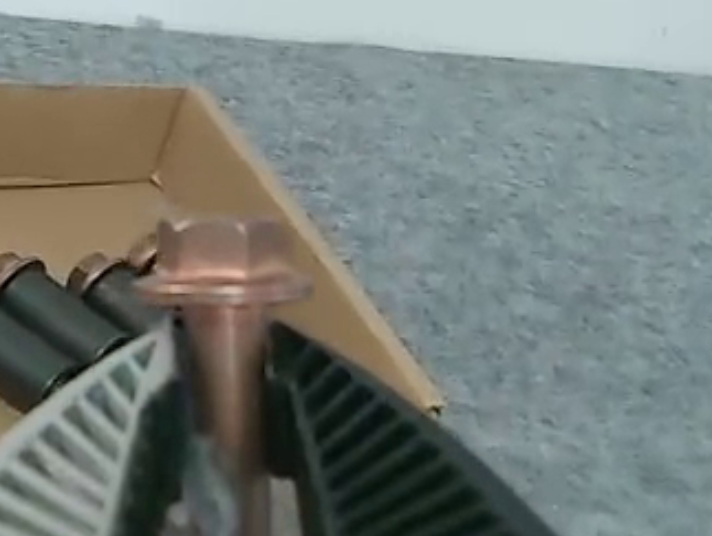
Measured from the camera, the point at (558,204) is 46.2 cm away.
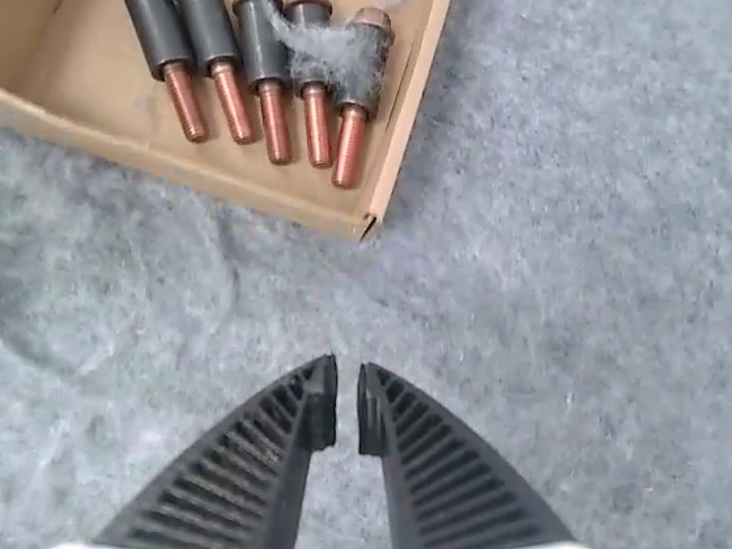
Measured from the camera, the point at (515,211) is 25.9 cm away.
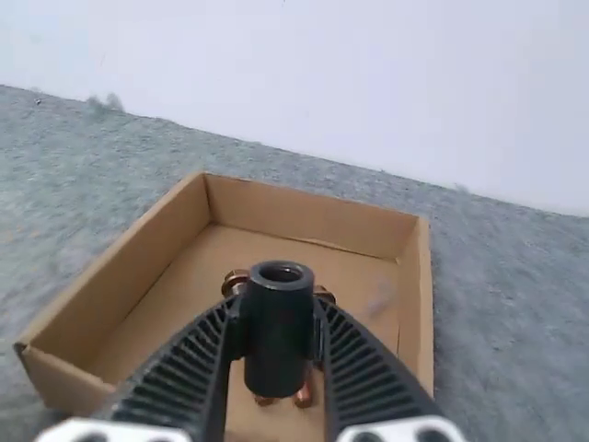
Measured from the camera, the point at (52,99) is 47.2 cm away.
